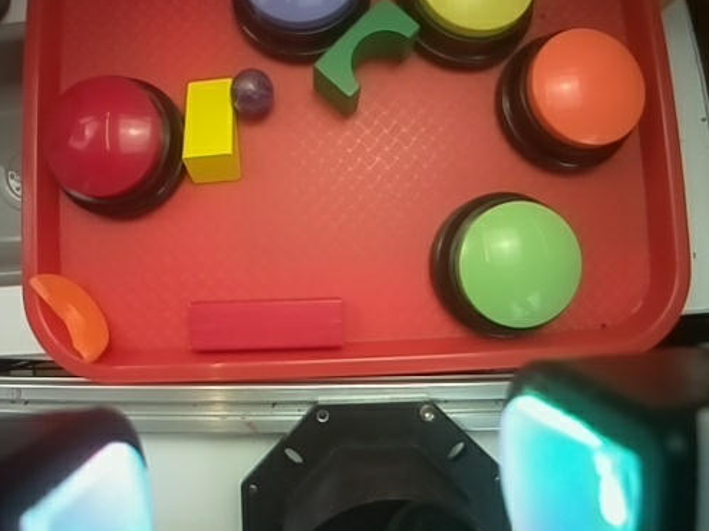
Judging from the image, how far is the red tray located at (368, 190) from the green notched block located at (363, 52)? Reply in plain English.
Looks like 8.3 cm.
The red bar located at (266, 325) — how wide is it in reality? Reply in plain English.
About 2.9 cm across.
Looking at the small dark-purple marbled ball located at (251, 92), how wide is it? Reply in plain English.
The small dark-purple marbled ball located at (251, 92): about 2.4 cm.
How wide is the yellow block located at (211, 129), so I know how far to open the claw? Reply in plain English.
It measures about 3.1 cm.
What length does the yellow block located at (211, 129) have? Reply in plain English.
6.2 cm or so.
From the image, estimate how long the red bar located at (266, 325) really is. Reply in plain English.
Roughly 9.1 cm at its longest.
The small dark-purple marbled ball located at (251, 92) is how far from the camera? Reply in plain English.
Around 27.5 cm.
